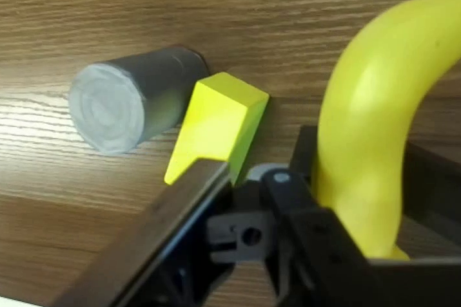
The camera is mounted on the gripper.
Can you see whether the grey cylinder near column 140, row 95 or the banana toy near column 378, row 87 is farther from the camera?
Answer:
The grey cylinder
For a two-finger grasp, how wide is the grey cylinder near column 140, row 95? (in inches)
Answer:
Approx. 1.6 in
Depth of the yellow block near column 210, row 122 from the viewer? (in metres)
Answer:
Approx. 0.235 m
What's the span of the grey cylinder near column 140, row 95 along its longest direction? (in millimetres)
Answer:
Approx. 58 mm
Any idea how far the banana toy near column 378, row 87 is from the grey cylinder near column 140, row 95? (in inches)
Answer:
Approx. 4.4 in
